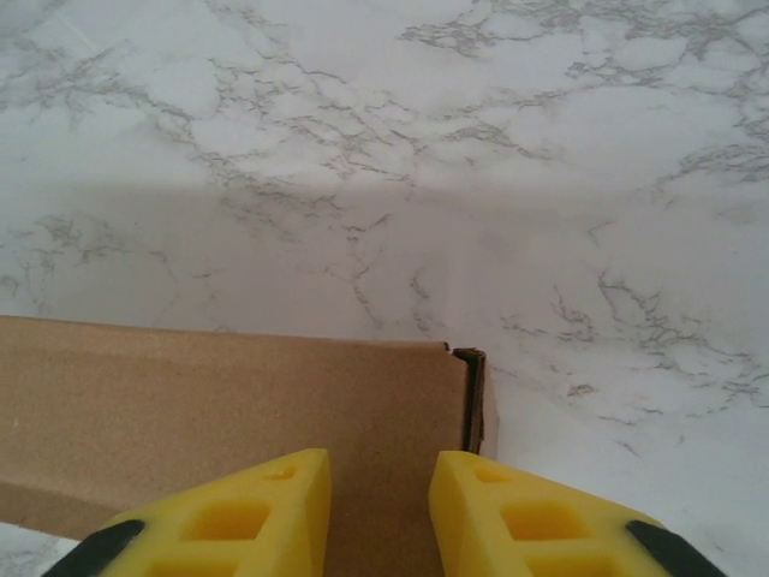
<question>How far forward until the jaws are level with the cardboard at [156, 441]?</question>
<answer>About 0.9 in.</answer>
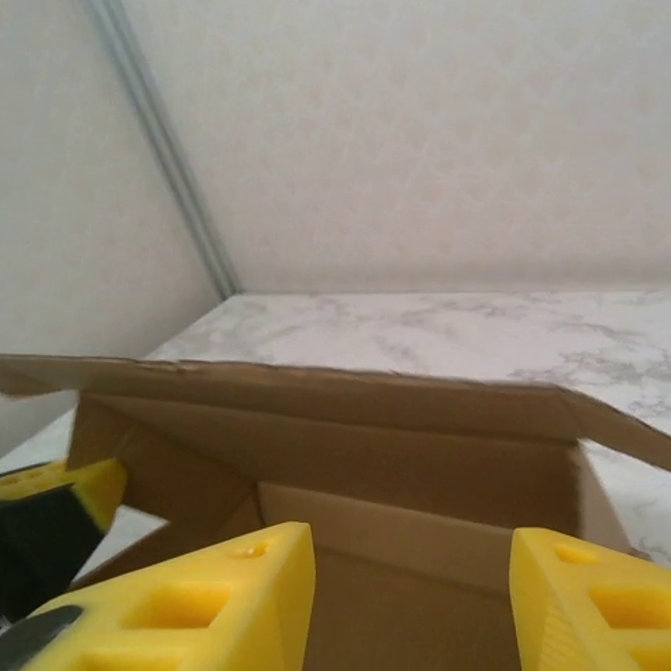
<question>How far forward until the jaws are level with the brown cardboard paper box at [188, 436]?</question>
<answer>About 7.3 in.</answer>
